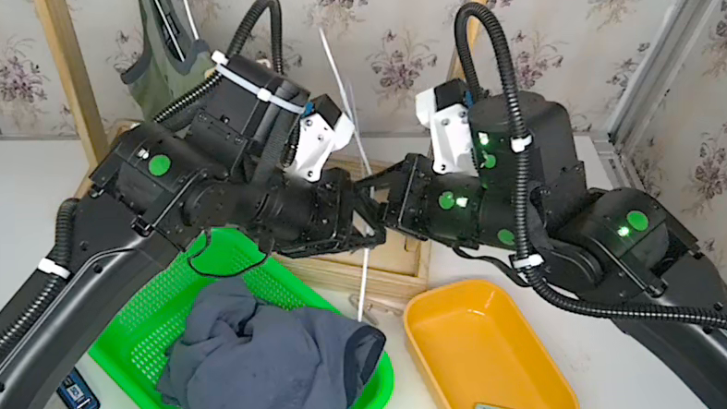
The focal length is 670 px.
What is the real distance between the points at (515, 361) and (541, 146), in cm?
56.4
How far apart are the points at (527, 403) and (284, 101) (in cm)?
63.0
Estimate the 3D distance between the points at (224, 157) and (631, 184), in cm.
100.0
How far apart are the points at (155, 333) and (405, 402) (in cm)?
36.4
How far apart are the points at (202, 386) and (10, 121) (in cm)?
68.5
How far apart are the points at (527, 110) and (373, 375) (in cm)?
47.2
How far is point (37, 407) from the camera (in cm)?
43.8
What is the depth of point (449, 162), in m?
0.597
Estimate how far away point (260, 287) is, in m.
0.975
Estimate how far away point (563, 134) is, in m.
0.483
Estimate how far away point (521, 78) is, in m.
1.205
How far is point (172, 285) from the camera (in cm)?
98.8
